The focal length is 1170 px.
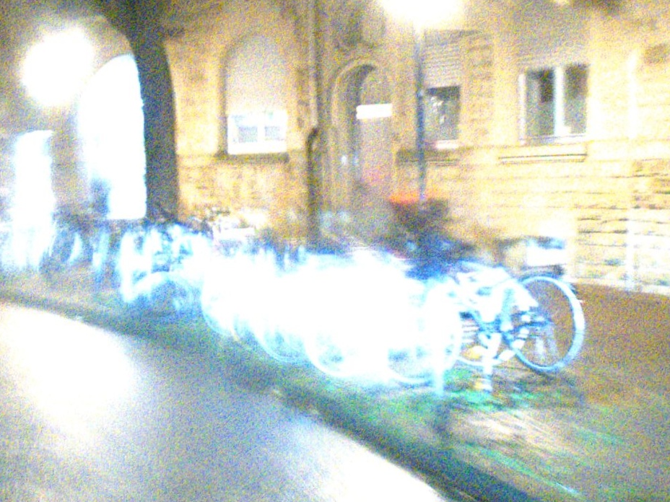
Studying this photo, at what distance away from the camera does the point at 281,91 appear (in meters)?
19.8

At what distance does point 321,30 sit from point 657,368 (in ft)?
35.5

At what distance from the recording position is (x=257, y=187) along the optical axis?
2005 centimetres

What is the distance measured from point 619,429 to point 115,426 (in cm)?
309

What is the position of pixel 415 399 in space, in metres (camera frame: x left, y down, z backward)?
(-0.52, 0.93, -7.78)

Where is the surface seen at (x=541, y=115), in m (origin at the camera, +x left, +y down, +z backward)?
(-2.72, -1.72, -15.61)

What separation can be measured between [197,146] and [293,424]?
14025mm

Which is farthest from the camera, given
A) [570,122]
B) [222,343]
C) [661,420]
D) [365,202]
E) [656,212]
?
[365,202]

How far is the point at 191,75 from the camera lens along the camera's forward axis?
70.2 ft

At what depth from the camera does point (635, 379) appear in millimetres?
8526

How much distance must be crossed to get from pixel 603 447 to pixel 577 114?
29.9 ft

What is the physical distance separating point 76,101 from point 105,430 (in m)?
17.4

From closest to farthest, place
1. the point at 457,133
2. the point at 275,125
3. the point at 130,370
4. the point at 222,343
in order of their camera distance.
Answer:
the point at 130,370
the point at 222,343
the point at 457,133
the point at 275,125

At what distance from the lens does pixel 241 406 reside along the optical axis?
8.17 metres

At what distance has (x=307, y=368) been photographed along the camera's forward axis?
9.16m

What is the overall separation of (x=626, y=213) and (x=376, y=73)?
5.35 metres

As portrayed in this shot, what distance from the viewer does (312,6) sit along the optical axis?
1859cm

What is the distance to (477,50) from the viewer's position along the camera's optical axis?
52.3ft

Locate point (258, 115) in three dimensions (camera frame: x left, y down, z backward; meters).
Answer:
(1.34, -2.27, -20.26)

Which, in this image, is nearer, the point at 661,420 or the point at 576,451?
the point at 576,451

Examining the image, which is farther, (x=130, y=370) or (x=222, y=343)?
(x=222, y=343)

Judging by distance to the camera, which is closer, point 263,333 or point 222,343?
point 263,333

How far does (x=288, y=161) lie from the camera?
1928 cm
